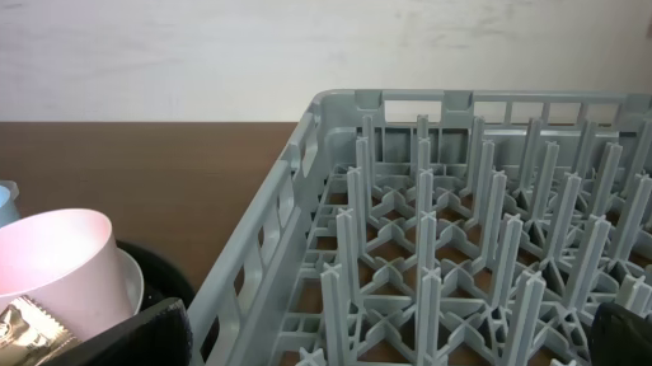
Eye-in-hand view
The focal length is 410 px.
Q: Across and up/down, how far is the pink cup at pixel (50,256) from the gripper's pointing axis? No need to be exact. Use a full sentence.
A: In the gripper frame, pointing the fingers straight at the pink cup at pixel (50,256) calls for a shift of 219 mm left and 90 mm down.
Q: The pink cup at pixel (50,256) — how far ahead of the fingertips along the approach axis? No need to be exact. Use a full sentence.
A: Along the gripper's pointing direction, the pink cup at pixel (50,256) lies ahead of the fingertips by 146 mm.
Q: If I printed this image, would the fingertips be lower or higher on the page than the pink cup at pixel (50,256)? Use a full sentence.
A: In the image, the fingertips appear lower than the pink cup at pixel (50,256).
